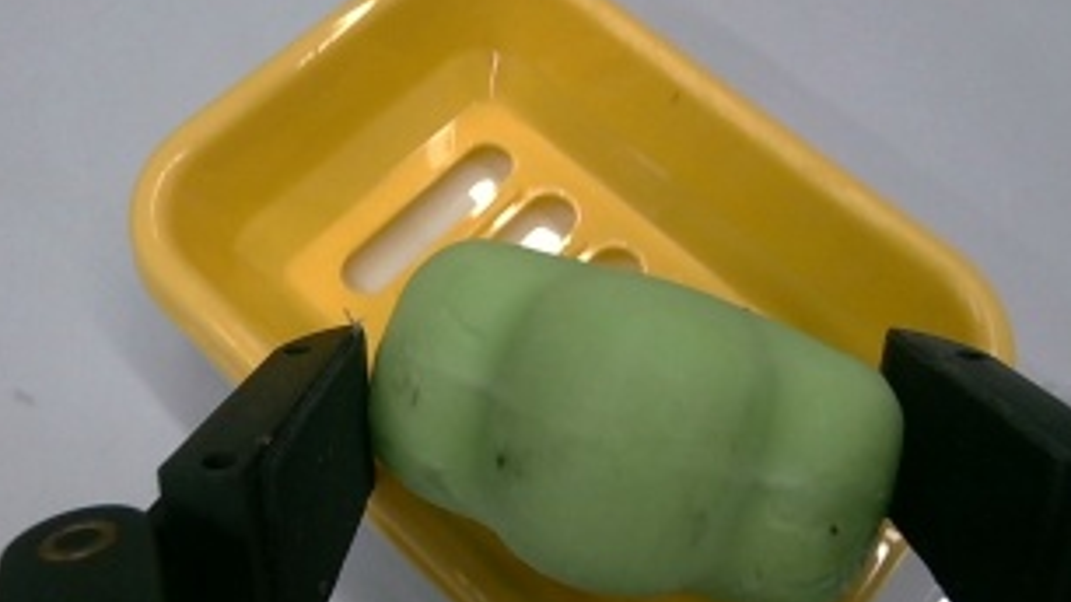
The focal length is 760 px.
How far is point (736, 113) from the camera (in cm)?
13.1
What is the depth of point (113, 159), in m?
0.165
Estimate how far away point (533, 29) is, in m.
0.149
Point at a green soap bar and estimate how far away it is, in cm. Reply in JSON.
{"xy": [666, 442], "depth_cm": 6.8}
